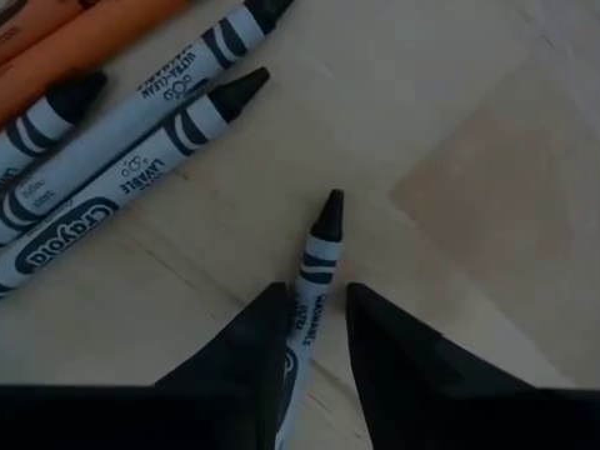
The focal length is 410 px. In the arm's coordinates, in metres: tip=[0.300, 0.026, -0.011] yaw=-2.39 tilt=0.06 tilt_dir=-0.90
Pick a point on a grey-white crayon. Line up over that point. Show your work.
Grey-white crayon: at (240, 31)
Spot straight below the gripper: (318, 295)
Gap right in the picture ≈ -0.019 m
Gap up in the picture ≈ 0.063 m
Picture right, in the arm's axes = (cos(yaw), sin(yaw)) = (cos(-2.39), sin(-2.39)) = (-0.731, -0.683)
Picture up, in the arm's axes = (-sin(yaw), cos(yaw)) = (0.683, -0.731)
Move = gap right · picture right + gap up · picture up = -0.019 · (-0.731, -0.683) + 0.063 · (0.683, -0.731) = (0.057, -0.033) m
New position = tip + move = (0.300, 0.026) + (0.057, -0.033) = (0.357, -0.007) m
Length of the move = √(0.057² + (-0.033)²) = 0.066 m
Lined up before moving (within 0.02 m)? 0.066 ≥ 0.02, so no
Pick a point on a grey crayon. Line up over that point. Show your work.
Grey crayon: at (198, 124)
Spot straight below the gripper: (318, 295)
Gap right in the picture ≈ -0.028 m
Gap up in the picture ≈ 0.045 m
Picture right, in the arm's axes = (cos(yaw), sin(yaw)) = (cos(-2.39), sin(-2.39)) = (-0.731, -0.683)
Picture up, in the arm's axes = (-sin(yaw), cos(yaw)) = (0.683, -0.731)
Move = gap right · picture right + gap up · picture up = -0.028 · (-0.731, -0.683) + 0.045 · (0.683, -0.731) = (0.051, -0.014) m
New position = tip + move = (0.300, 0.026) + (0.051, -0.014) = (0.351, 0.012) m
Length of the move = √(0.051² + (-0.014)²) = 0.053 m
Lined up before moving (within 0.02 m)? 0.053 ≥ 0.02, so no
